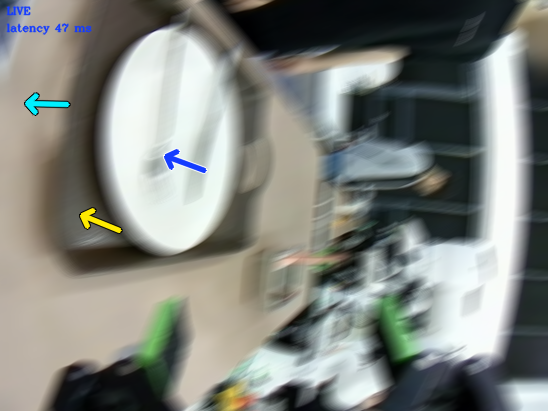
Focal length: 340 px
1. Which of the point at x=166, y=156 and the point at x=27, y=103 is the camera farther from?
The point at x=166, y=156.
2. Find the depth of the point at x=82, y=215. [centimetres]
Around 27.3 cm.
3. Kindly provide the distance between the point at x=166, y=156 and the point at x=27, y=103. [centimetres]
Around 17.6 cm.
